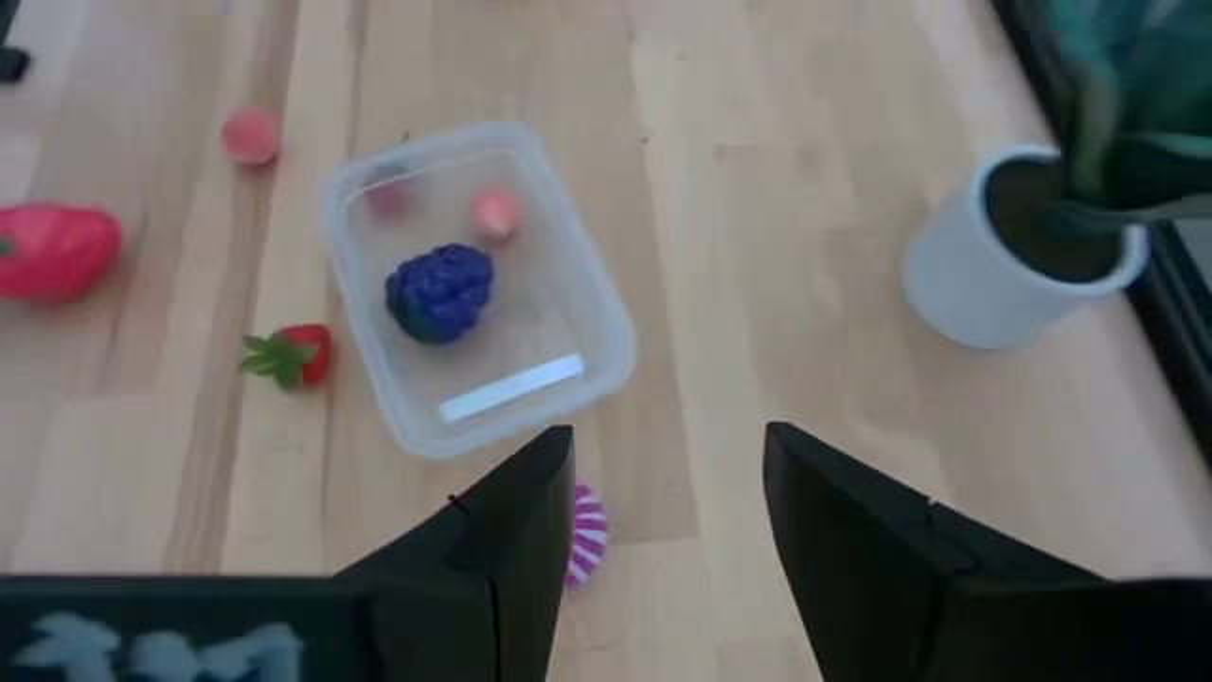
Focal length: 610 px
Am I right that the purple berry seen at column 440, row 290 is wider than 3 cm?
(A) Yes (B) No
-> A
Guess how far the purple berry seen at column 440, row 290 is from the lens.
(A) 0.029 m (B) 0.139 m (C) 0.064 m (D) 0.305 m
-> D
